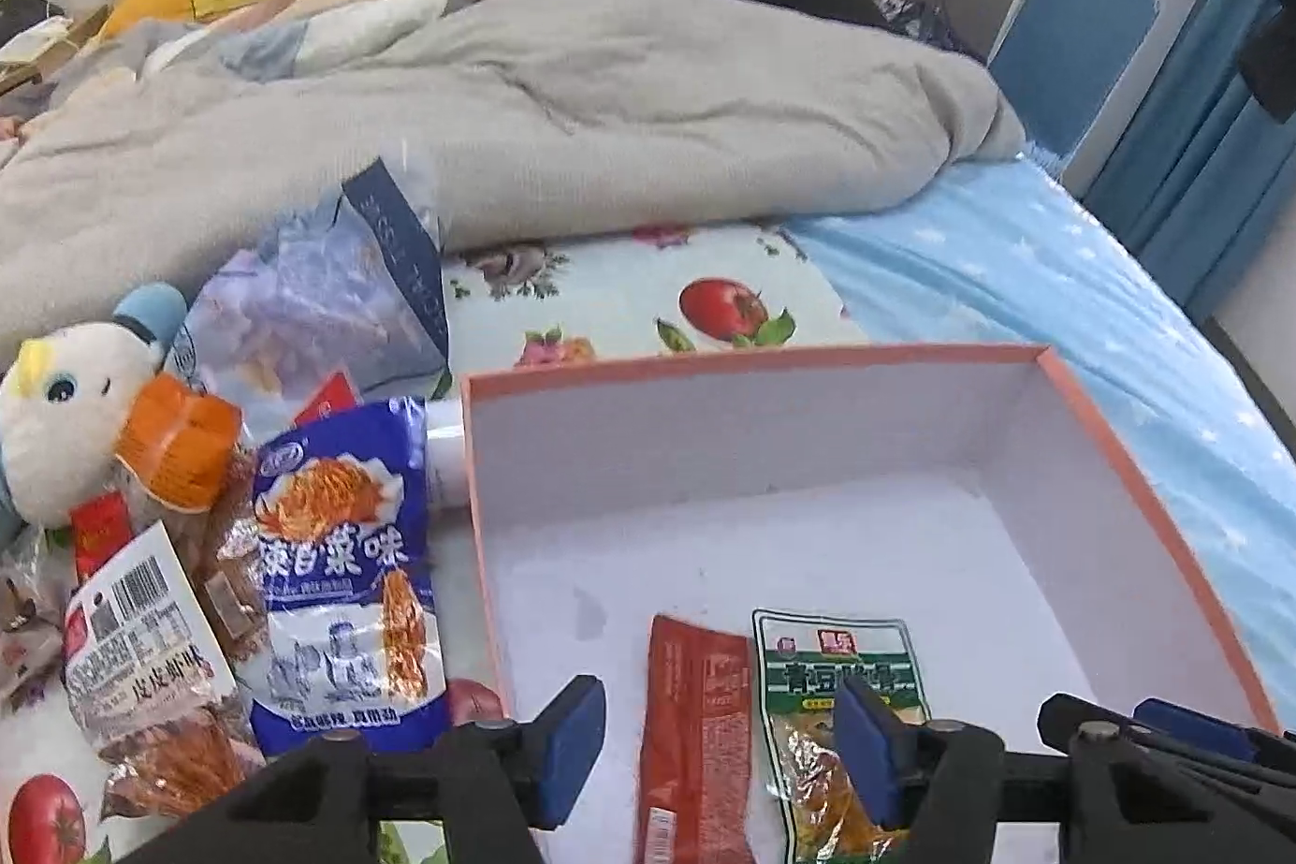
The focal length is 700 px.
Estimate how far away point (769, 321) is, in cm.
50.8
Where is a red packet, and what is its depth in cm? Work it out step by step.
Position in the image: (695, 747)
Edges: (641, 748), (751, 757)
Apparent size = sqrt((751 - 641)^2 + (757 - 748)^2) = 110 px
True size ≈ 5.2 cm
Distance = focal length * true size / apparent size = 700 * 5.2 / 110 = 33.1 cm
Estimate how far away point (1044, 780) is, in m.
0.090
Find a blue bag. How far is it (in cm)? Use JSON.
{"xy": [349, 588], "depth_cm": 30.3}
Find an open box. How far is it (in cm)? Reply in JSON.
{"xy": [1050, 519], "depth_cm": 40.7}
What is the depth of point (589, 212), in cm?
50.2
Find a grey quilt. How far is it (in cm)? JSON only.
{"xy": [555, 101], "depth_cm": 57.1}
